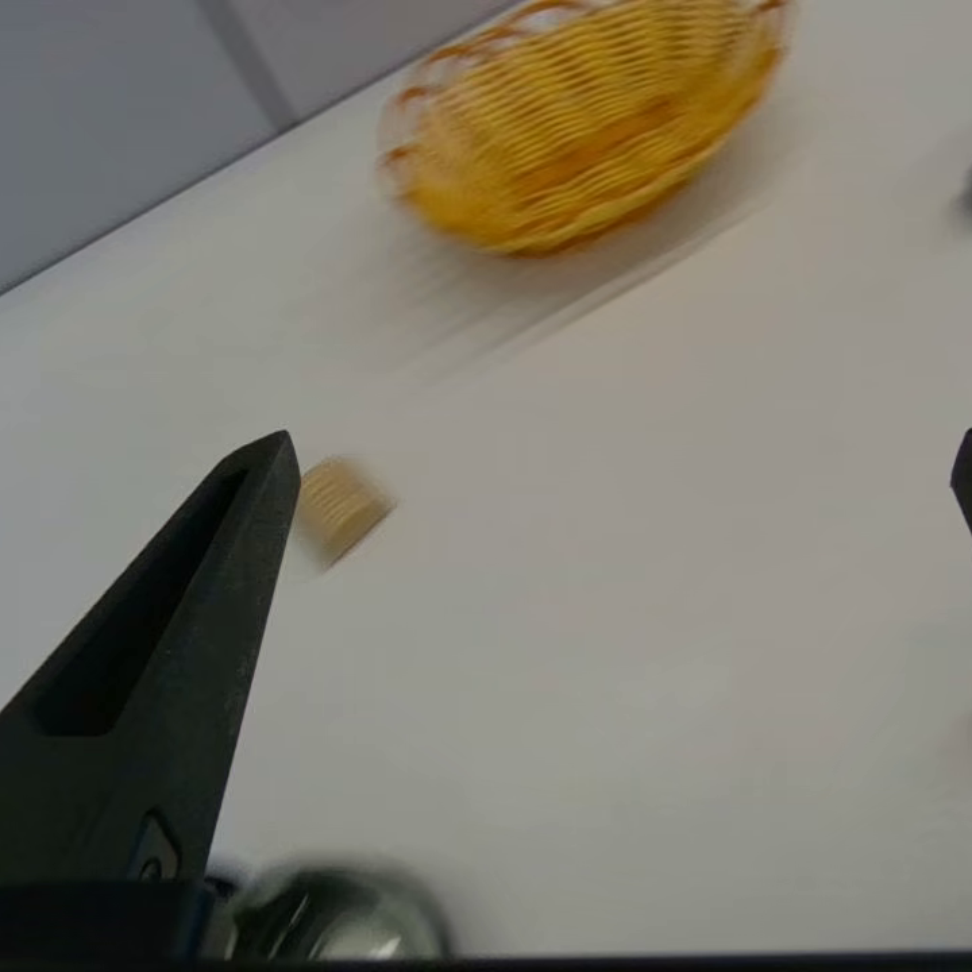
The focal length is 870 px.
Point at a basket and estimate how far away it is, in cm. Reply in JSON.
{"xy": [562, 116], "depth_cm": 39.6}
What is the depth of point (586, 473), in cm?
34.8
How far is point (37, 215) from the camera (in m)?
0.421
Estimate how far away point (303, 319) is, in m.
0.402
